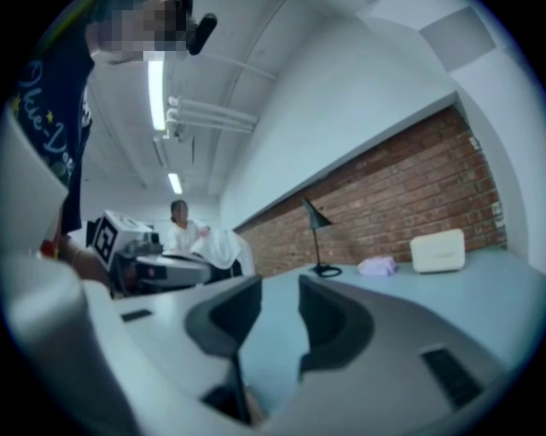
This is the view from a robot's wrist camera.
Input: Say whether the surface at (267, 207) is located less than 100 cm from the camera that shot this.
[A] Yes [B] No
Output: B
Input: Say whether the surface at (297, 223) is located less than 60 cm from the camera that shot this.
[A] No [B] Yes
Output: A
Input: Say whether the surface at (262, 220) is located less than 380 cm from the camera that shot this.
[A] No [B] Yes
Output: B
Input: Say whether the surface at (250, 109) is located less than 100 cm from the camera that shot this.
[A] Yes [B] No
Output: B
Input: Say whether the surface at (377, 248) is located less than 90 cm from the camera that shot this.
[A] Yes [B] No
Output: A
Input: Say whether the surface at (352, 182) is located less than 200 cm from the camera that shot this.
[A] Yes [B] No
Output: A
